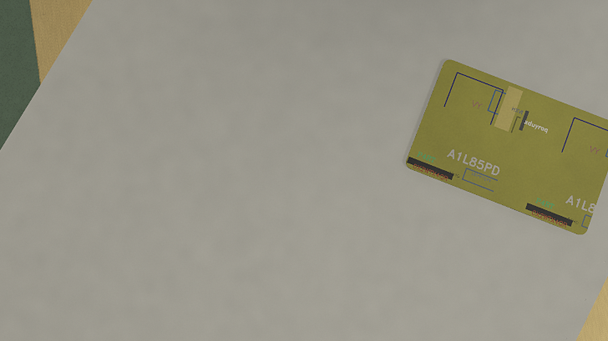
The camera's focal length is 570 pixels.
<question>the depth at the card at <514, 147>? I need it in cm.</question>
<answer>That's 25.3 centimetres.</answer>
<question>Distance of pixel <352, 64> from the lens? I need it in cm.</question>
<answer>26.0 centimetres, roughly.</answer>
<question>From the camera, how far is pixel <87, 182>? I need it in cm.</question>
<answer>Its depth is about 25.7 centimetres.</answer>
